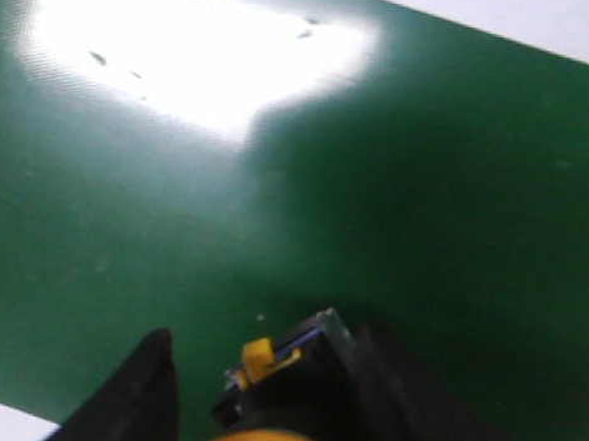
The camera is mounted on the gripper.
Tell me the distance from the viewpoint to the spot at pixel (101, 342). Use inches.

Approximately 7.3 inches.

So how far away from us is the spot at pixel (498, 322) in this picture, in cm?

Approximately 18.1 centimetres.

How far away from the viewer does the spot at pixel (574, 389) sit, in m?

Approximately 0.183 metres.

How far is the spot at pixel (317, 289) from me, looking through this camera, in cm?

Approximately 18.2 centimetres.

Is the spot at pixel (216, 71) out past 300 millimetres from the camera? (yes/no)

No.

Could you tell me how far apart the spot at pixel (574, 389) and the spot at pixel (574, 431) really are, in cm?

Approximately 1.3 centimetres.

